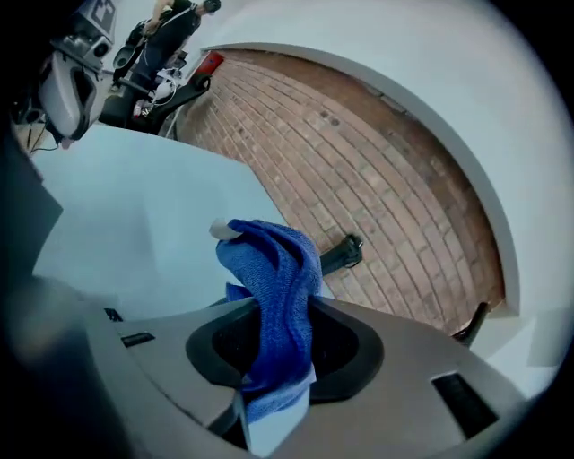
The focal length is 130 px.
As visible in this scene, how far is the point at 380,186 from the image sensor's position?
16.16 inches

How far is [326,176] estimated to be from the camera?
0.501m

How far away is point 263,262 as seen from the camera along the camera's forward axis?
4.06 inches

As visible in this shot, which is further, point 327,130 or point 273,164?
point 273,164

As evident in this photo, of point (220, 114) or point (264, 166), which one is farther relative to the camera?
point (220, 114)

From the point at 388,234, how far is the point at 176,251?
590 millimetres

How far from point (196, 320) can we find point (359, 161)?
0.576 m

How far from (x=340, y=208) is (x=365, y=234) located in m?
0.132

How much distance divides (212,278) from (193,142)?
1.471 meters

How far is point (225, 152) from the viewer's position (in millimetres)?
787

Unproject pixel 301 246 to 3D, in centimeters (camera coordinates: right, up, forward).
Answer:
(1.2, -1.4, 10.8)

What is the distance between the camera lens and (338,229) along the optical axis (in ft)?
1.618

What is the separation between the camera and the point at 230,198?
0.405 meters

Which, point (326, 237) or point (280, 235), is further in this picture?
point (326, 237)

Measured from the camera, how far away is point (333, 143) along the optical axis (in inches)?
18.77

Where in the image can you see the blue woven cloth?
(274, 268)

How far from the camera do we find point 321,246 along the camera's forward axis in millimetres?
529

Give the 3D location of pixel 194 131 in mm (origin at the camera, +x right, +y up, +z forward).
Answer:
(-955, 999, 1047)
